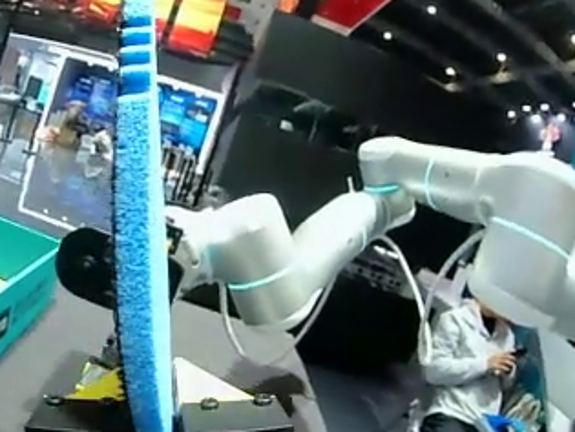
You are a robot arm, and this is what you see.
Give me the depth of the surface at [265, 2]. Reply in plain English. The camera sees the surface at [265, 2] at a depth of 6.15 metres.
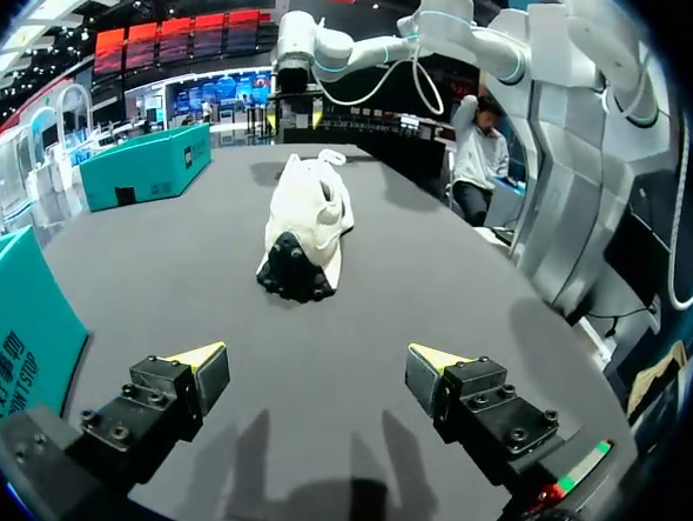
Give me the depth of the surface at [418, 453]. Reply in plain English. The camera sees the surface at [418, 453] at a depth of 0.14 metres.
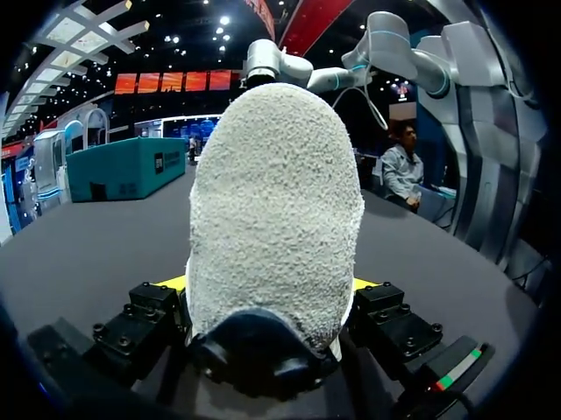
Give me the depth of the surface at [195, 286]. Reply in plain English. The camera sees the surface at [195, 286] at a depth of 0.06 metres.
